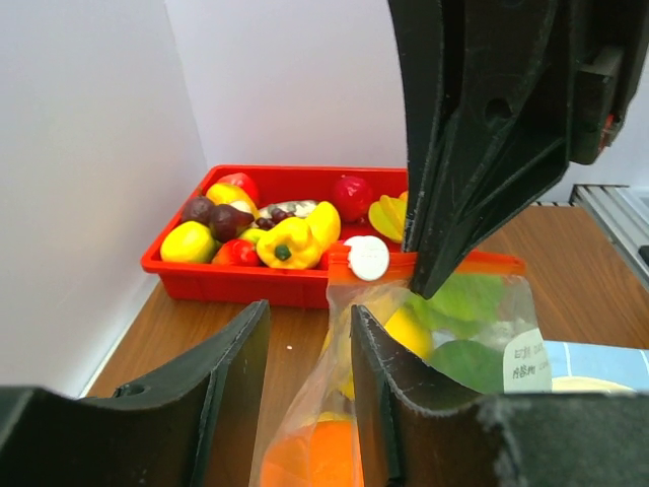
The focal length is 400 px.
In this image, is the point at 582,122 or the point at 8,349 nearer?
the point at 582,122

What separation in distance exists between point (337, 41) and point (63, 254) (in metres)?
0.518

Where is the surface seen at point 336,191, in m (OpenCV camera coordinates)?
(0.009, -0.095, 0.675)

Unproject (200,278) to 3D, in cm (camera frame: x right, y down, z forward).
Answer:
(-17.1, 4.2, 51.8)

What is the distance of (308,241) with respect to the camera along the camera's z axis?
1.611 ft

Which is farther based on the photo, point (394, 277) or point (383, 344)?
point (394, 277)

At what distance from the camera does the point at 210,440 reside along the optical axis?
72mm

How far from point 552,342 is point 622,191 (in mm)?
452

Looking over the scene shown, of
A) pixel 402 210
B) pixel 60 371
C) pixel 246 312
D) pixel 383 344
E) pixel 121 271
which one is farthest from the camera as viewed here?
pixel 402 210

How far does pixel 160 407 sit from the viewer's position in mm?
56

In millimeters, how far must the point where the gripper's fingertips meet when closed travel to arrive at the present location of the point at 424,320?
78

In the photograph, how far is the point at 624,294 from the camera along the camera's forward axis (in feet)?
1.769

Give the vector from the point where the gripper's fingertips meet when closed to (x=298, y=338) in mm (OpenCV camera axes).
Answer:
(-33, 92, 354)

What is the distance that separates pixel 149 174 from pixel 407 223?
1.867 feet

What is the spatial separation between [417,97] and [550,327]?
46.9 cm

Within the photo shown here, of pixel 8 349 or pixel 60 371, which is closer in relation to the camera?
pixel 8 349

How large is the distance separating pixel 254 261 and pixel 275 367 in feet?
0.440

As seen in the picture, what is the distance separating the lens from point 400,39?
0.415ft

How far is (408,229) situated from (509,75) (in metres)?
0.065

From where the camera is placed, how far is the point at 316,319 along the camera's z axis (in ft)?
1.724

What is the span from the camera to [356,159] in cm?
77.7

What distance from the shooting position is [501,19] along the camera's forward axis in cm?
10.1

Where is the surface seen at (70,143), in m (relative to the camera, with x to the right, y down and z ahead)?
(-0.302, -0.120, 0.453)

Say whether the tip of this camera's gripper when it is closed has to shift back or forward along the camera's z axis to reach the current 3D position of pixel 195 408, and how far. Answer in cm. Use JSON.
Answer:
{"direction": "back", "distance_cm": 8.4}

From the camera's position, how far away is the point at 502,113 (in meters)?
0.118

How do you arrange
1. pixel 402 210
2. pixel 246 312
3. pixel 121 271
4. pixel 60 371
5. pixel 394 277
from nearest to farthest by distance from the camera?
pixel 246 312, pixel 394 277, pixel 60 371, pixel 121 271, pixel 402 210

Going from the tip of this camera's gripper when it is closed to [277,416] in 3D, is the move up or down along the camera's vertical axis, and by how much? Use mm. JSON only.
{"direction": "down", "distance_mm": 156}
